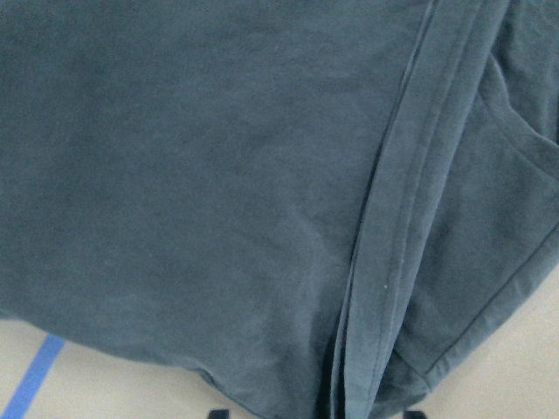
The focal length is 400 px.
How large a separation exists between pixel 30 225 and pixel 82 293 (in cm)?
4.7

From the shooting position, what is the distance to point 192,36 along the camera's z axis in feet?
0.72

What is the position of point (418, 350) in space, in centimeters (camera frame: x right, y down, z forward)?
(6.9, 7.1, 20.3)

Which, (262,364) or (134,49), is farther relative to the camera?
(134,49)

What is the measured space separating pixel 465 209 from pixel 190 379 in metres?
0.17

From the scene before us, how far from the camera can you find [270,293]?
195 mm

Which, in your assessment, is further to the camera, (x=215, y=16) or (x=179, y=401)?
(x=215, y=16)

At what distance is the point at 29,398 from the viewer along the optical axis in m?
0.20

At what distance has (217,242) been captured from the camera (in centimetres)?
20.3

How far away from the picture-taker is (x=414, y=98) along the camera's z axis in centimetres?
21.8

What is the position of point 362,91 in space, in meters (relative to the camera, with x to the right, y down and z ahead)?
(0.045, -0.064, 0.220)

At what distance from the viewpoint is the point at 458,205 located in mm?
213

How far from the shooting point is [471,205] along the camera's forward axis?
0.21 metres

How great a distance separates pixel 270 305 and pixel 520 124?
0.17m

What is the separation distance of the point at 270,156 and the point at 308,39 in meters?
0.07

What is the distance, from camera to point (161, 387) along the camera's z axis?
19.9 centimetres

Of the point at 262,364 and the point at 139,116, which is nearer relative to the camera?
the point at 262,364

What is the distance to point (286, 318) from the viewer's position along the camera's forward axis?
7.64 inches

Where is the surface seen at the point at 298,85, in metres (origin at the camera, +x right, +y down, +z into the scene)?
(0.010, -0.066, 0.219)

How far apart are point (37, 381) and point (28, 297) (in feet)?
0.15

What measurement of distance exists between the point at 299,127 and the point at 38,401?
188 mm
